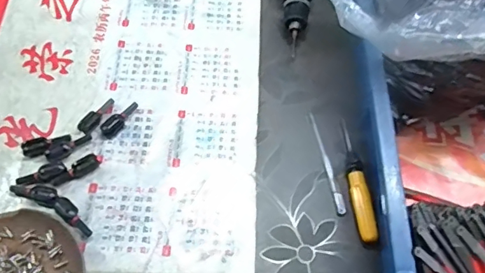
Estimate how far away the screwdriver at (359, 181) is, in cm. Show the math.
Edge pixels: (344, 120), (370, 243)
True span across the view ≈ 11.3 cm
Span in the image = √((370 − 344)² + (243 − 120)²) = 126 px
Focal length ≈ 470 px
Depth = focal length × true span / span in the image = 470 × 11.3 / 126 = 42.2 cm
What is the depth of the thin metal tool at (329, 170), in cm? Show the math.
Edge pixels: (313, 114), (343, 215)
True span across the view ≈ 9.7 cm
Span in the image = √((343 − 313)² + (215 − 114)²) = 105 px
Depth = focal length × true span / span in the image = 470 × 9.7 / 105 = 43.4 cm
